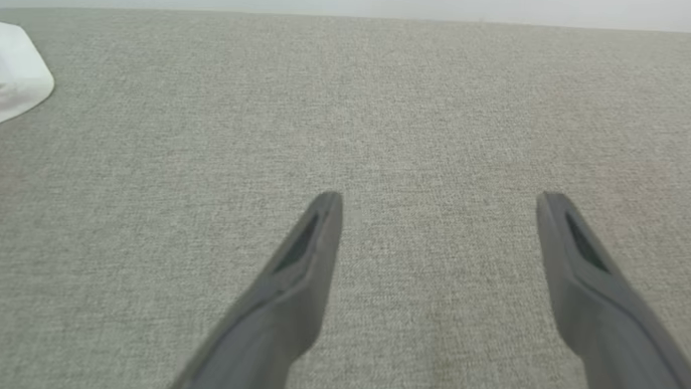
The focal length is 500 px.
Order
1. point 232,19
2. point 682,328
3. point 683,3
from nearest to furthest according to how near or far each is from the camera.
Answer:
point 682,328, point 232,19, point 683,3

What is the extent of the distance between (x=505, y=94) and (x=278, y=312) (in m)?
0.216

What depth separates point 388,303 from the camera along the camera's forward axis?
0.167m

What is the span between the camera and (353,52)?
29.5 cm

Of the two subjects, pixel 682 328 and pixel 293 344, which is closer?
pixel 293 344

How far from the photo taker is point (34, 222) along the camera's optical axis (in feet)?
0.643

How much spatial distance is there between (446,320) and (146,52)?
0.226 metres

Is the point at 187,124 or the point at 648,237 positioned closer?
the point at 648,237

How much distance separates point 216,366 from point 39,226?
153mm

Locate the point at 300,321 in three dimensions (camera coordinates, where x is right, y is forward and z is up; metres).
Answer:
(-0.007, 0.085, -0.021)

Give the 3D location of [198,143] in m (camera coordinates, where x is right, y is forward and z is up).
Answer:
(-0.063, 0.227, 0.023)

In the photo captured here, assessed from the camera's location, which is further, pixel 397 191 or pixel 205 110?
pixel 205 110

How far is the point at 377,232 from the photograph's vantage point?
0.188 m

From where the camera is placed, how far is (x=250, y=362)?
2.89 inches

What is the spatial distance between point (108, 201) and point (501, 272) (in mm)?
149

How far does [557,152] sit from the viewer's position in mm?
221

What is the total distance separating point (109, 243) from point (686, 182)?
0.795 feet

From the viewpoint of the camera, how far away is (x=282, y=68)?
276 mm

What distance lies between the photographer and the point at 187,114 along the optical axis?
0.798 feet

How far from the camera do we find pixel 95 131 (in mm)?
235

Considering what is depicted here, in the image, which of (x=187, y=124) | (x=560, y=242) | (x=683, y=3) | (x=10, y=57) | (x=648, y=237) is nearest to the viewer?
(x=560, y=242)

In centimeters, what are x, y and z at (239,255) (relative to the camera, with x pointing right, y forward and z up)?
(-3.6, 18.2, -2.1)

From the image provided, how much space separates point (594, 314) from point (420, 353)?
0.306 ft
